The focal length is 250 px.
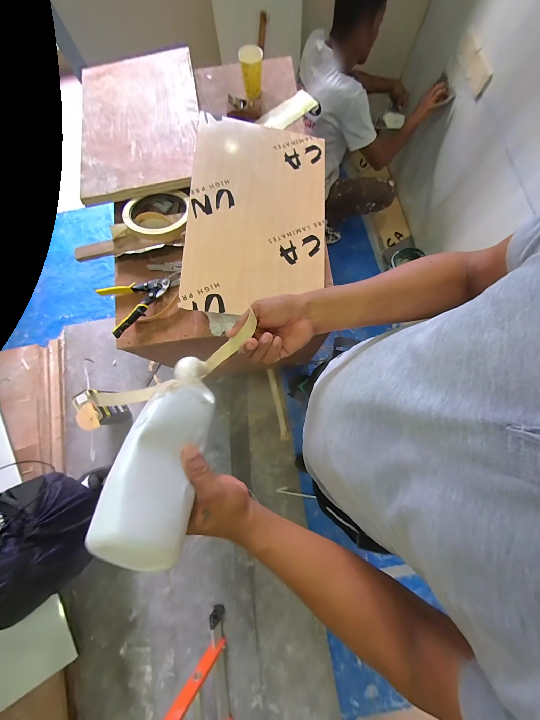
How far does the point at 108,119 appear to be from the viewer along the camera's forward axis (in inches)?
30.98

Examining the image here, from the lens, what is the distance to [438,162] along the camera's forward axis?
114.3 cm

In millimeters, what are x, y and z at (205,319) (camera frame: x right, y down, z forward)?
(-176, -109, 690)

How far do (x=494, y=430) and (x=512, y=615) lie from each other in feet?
0.328

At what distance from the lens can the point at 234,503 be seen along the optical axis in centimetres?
29.2

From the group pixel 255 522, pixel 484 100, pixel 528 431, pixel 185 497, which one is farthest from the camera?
pixel 484 100

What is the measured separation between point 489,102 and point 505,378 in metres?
1.408

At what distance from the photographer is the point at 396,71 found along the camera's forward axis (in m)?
1.307

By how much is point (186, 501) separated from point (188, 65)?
126.8cm

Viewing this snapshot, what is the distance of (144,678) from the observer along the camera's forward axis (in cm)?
117.4

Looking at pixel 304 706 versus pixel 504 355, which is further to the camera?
pixel 304 706

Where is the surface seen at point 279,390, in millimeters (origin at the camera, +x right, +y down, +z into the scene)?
(50, 164, 1380)

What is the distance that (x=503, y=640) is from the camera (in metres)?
0.147

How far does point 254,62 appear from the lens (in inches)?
29.83

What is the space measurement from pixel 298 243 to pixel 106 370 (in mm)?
1345

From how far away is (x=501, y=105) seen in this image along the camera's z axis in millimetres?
917

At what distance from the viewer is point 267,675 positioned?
1.226 meters

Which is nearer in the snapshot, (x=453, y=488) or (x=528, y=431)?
(x=528, y=431)

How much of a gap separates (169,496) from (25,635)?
1654 millimetres

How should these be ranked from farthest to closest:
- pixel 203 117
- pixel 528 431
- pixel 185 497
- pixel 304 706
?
pixel 304 706 > pixel 203 117 > pixel 185 497 > pixel 528 431

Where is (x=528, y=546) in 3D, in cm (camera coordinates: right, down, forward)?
(14.0, 10.1, 13.8)

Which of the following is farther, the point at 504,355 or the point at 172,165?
the point at 172,165

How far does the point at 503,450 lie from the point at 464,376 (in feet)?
0.188
